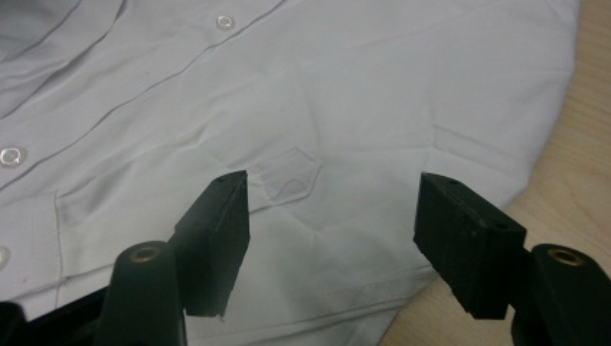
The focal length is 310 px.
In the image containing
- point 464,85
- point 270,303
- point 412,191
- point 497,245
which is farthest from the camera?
point 464,85

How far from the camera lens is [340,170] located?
0.498 ft

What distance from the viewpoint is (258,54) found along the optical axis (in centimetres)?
18.9

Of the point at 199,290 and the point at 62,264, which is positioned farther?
the point at 62,264

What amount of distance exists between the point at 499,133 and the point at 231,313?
154 mm

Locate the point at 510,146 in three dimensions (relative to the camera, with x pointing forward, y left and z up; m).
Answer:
(0.156, -0.103, 0.013)

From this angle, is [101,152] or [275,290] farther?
[101,152]

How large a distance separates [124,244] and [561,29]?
275 millimetres

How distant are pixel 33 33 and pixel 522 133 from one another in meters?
0.300

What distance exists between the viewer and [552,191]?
145 mm

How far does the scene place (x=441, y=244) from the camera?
0.280 feet

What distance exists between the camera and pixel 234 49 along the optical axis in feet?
0.627

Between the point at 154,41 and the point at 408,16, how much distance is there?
6.45 inches

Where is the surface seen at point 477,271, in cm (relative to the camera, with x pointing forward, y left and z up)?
(7.1, -4.0, -2.3)

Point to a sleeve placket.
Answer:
(288,176)

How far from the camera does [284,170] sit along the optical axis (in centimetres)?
15.2

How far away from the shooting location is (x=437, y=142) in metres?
0.158

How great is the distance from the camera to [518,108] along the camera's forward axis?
16.7cm
